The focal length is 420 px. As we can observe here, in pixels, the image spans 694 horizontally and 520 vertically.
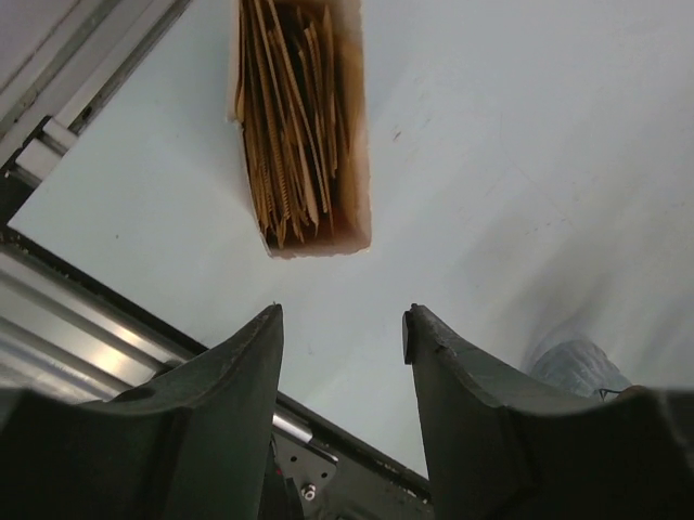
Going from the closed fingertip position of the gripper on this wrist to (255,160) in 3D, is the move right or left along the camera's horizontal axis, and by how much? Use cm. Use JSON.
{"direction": "left", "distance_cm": 4.7}

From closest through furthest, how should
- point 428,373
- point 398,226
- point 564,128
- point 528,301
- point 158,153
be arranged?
1. point 428,373
2. point 158,153
3. point 398,226
4. point 564,128
5. point 528,301

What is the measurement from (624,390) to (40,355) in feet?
1.720

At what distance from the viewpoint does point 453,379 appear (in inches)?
3.40

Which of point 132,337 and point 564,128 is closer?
point 132,337

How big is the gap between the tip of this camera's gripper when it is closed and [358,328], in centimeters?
24.7

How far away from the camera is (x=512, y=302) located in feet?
1.446

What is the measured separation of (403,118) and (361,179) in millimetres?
153

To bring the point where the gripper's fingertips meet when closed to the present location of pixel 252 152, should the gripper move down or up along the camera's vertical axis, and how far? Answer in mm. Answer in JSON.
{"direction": "up", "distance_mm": 74}

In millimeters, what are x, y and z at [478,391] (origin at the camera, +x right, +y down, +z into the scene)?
(23, 23, 75)

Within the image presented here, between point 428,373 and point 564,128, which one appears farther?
point 564,128

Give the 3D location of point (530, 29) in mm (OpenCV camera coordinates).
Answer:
(156, -202, 363)

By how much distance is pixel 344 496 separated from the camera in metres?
0.438

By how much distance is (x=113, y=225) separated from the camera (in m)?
0.306

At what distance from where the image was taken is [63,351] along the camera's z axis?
31.7cm

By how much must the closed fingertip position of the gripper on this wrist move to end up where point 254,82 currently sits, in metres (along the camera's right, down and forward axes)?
(-0.046, -0.108, 0.062)

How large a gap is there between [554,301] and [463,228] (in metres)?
0.151

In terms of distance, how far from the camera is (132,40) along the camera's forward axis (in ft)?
0.970

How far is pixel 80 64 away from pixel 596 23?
430 millimetres

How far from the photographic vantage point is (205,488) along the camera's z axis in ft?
0.233

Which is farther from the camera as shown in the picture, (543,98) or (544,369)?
(544,369)

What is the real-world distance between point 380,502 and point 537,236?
328 millimetres

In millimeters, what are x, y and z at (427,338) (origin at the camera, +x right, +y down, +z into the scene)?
(21, 20, 115)

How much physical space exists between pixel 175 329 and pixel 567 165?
1.292 ft

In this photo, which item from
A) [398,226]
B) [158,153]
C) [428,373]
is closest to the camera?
[428,373]

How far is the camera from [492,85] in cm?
36.6

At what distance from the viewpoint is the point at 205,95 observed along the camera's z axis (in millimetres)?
301
